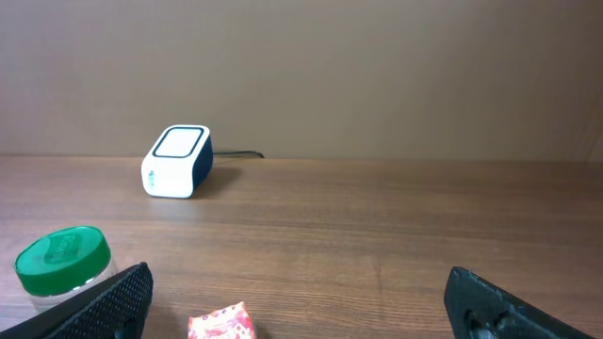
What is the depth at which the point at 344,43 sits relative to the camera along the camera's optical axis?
0.529 meters

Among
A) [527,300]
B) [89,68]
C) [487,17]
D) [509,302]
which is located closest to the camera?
[509,302]

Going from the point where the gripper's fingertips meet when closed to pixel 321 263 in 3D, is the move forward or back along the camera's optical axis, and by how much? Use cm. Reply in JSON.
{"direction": "forward", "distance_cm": 26.8}

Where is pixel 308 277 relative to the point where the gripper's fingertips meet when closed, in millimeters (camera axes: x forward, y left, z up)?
(248, -11, -88)

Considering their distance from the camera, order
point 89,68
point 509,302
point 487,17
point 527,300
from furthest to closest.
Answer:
point 89,68 → point 487,17 → point 527,300 → point 509,302

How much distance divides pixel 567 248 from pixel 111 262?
0.525 m

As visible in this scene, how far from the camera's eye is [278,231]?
41.9cm

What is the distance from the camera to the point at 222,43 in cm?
54.6

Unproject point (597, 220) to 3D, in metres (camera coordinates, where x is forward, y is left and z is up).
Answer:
(0.426, -0.420, -0.074)

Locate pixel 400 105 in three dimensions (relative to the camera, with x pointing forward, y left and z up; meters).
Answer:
(0.569, -0.191, 0.116)

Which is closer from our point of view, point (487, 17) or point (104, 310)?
point (104, 310)

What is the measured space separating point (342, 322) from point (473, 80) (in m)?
0.476

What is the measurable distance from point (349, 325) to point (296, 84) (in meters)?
0.418

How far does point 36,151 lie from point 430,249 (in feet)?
2.709

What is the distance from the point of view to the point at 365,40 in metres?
0.525

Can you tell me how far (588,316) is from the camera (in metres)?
0.291

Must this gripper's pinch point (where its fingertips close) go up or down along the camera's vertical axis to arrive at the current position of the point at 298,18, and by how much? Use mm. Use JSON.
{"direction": "up", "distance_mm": 290}

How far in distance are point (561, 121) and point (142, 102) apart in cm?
79.9

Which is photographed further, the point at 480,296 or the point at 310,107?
the point at 310,107

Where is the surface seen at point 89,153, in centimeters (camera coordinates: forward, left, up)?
(67.3, 46.6, 3.4)

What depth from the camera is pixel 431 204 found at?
469mm

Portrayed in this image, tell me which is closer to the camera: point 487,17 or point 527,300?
point 527,300

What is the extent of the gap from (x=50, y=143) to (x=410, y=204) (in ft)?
2.487

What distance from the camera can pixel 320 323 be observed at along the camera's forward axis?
0.949 feet

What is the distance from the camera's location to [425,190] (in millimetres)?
507

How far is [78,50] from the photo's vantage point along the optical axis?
57.3 centimetres

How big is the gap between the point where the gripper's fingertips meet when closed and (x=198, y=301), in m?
0.264
